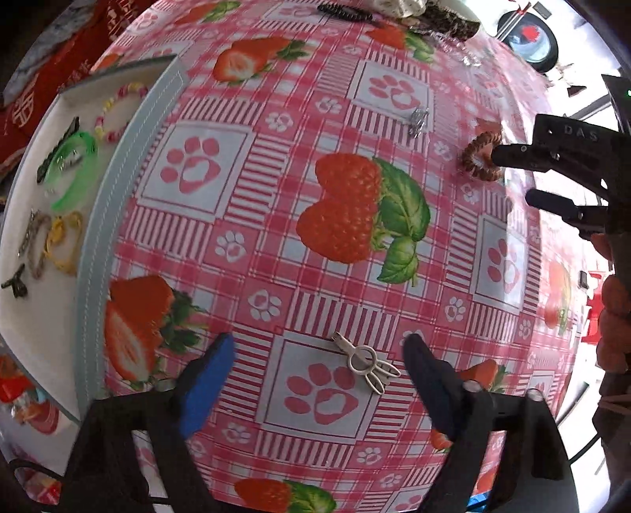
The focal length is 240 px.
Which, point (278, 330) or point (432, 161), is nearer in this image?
point (278, 330)

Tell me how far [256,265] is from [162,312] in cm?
7.1

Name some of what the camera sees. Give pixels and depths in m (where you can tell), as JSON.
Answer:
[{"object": "desk", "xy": [276, 118], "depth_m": 0.149}, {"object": "green band", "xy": [75, 174]}]

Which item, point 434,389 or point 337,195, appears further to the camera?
point 337,195

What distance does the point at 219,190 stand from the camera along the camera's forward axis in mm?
142

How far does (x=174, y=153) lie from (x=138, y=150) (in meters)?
0.029

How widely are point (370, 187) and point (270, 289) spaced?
0.092 meters

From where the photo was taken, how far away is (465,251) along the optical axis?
159 mm

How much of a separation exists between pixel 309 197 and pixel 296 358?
0.326ft

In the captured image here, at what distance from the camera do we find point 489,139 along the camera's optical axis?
0.492 ft

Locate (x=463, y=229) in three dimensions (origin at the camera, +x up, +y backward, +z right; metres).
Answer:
(0.031, -0.161, 0.112)

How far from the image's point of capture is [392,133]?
6.28 inches

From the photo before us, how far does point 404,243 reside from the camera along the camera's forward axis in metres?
0.153

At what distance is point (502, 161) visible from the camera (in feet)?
0.430

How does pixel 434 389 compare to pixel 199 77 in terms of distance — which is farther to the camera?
pixel 199 77

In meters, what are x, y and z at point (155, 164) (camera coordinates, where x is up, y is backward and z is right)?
(0.077, -0.137, -0.119)

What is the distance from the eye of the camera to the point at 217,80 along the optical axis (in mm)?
147

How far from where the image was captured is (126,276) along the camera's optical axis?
0.427 feet
